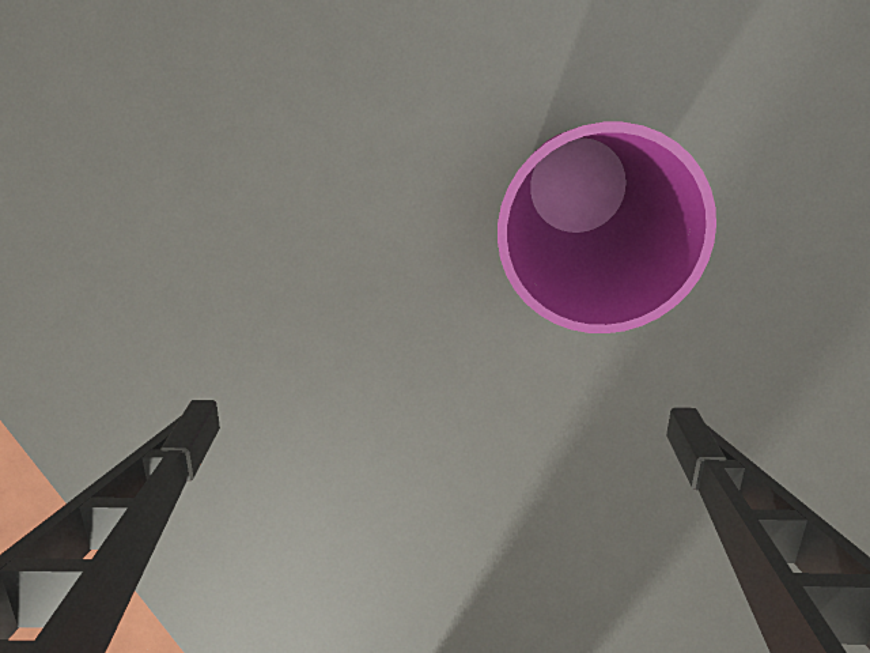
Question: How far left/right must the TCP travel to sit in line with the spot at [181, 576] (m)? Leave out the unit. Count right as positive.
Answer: -0.150

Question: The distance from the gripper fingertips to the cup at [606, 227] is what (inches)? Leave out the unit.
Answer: 7.6

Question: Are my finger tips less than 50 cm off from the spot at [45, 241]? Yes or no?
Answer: Yes

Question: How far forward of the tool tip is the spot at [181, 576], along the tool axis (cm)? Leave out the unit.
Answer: 18.8

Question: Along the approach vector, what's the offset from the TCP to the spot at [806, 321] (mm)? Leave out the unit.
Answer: 178

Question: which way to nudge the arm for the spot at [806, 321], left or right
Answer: right

